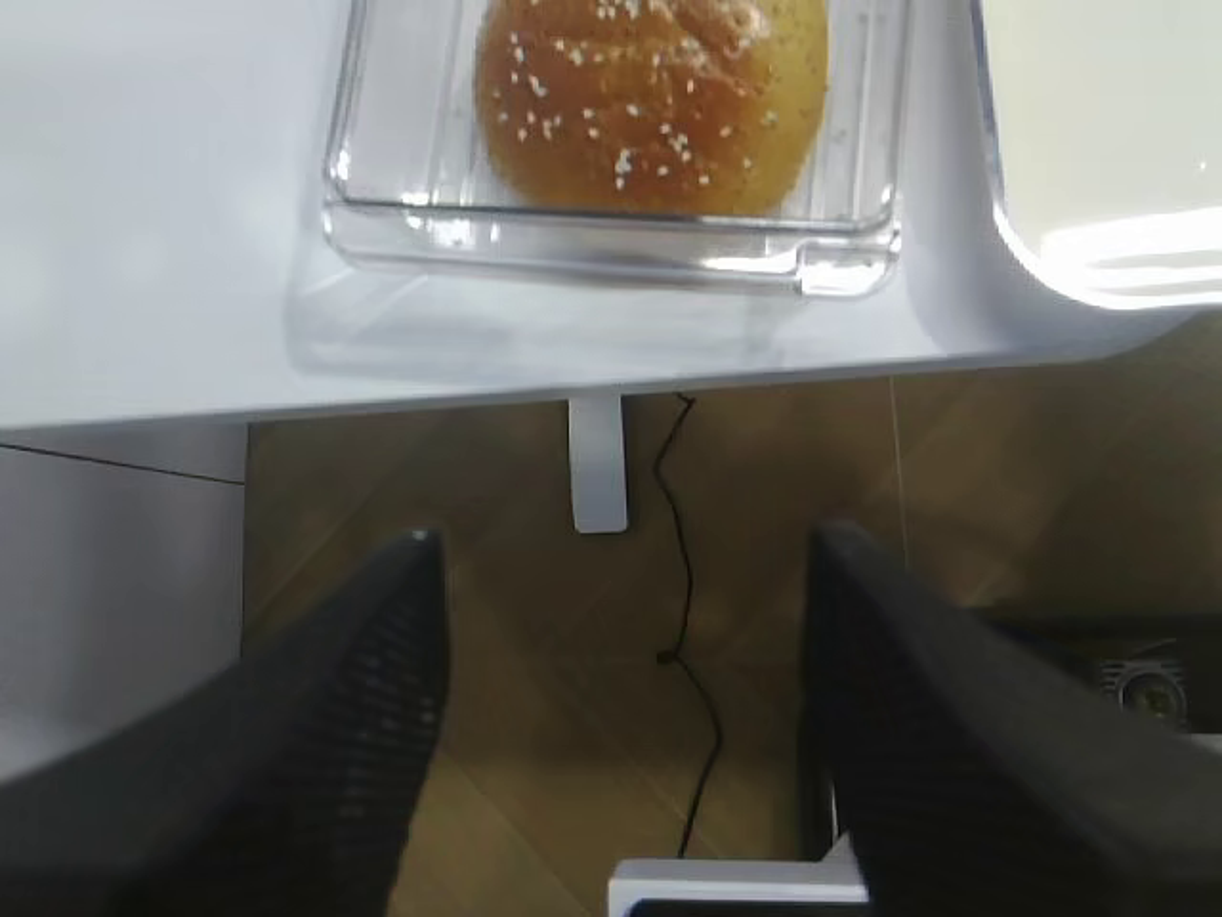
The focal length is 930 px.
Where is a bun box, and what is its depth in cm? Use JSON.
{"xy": [611, 218], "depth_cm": 21.5}
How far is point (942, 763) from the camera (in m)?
0.07
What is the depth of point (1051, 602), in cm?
100.8
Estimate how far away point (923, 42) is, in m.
0.26
